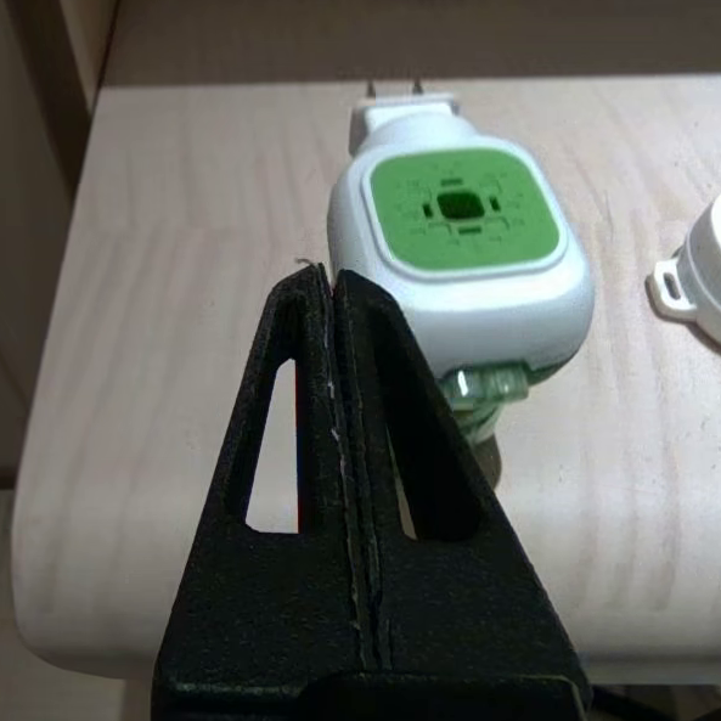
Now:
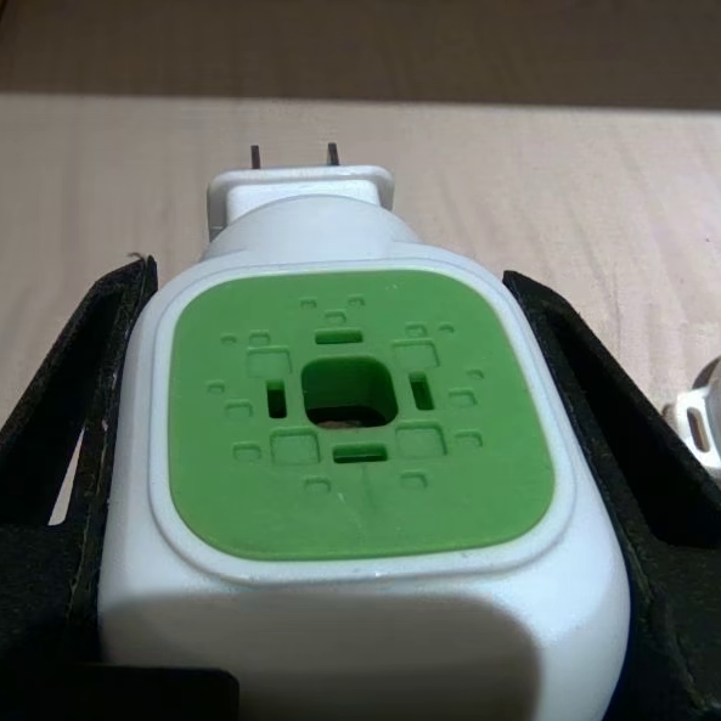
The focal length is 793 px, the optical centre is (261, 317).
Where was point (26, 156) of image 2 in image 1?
[147, 129]
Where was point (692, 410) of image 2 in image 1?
[666, 274]
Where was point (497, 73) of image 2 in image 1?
[506, 55]
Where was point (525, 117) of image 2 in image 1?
[530, 85]
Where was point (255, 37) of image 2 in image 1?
[314, 38]
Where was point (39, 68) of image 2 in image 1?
[148, 68]
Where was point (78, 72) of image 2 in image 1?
[179, 70]
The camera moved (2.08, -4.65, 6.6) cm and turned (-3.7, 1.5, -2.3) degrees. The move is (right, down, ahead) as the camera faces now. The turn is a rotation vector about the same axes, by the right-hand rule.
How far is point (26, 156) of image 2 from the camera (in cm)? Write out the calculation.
Match in image 1: (147, 129)
Lens distortion: small
Without the rotation = (147, 129) rotated by (3.7, -1.5, 2.3) degrees = (132, 68)
Shift in x = 132 - 26 = 106 px
Pixels from centre = 132 - 261 = -129 px
Depth = (focal length * move right - pixels from centre * move ahead) / shift = (793 * 2.08 - (-129) * 6.6) / 106 = (1649.44 - (-851.4)) / 106 = 2500.84 / 106 = 23.6 cm
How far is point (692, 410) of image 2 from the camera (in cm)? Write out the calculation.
Match in image 1: (666, 274)
Lens distortion: small
Without the rotation = (666, 274) rotated by (3.7, -1.5, 2.3) degrees = (644, 239)
Shift in y = 239 - 410 = -171 px
Pixels from centre = 239 - 317 = -78 px
Depth = (focal length * move down - pixels from centre * move ahead) / shift = (793 * (-4.65) - (-78) * 6.6) / (-171) = (-3687.45 - (-514.8)) / (-171) = -3172.65 / (-171) = 18.6 cm
